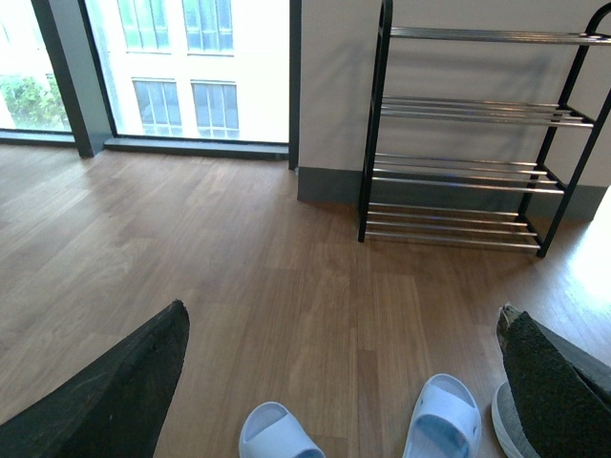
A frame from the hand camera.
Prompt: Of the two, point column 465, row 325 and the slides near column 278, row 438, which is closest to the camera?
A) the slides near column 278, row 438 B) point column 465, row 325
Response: A

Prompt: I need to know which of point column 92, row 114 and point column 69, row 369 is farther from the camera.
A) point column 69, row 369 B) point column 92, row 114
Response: B

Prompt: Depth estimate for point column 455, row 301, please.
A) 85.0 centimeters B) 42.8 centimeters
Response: A

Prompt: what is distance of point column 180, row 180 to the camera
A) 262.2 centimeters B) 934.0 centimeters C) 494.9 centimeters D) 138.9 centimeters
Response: D

